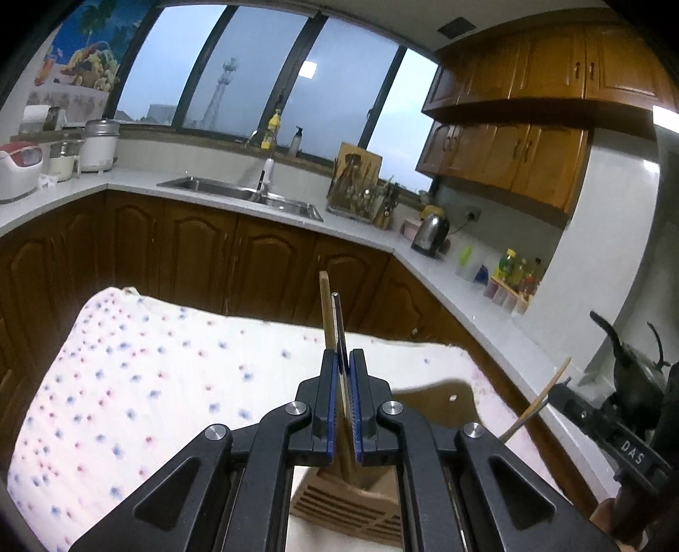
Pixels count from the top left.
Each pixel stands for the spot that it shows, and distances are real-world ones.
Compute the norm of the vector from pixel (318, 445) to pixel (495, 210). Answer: 1588 mm
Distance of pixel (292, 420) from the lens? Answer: 71 mm
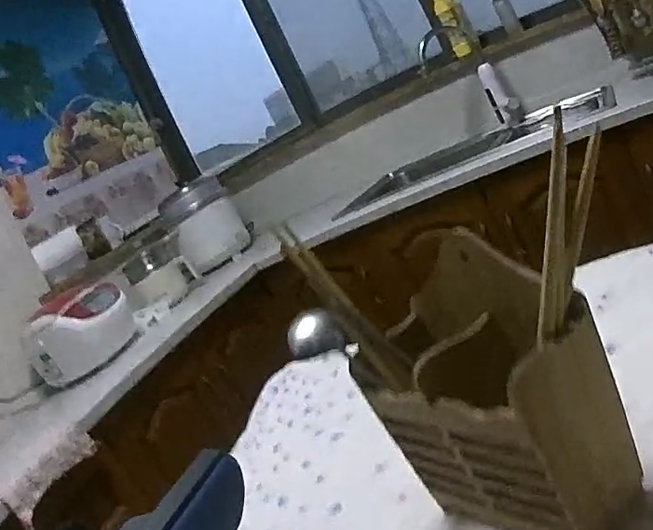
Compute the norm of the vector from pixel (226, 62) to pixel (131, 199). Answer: 675 mm
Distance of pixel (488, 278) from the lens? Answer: 318 mm
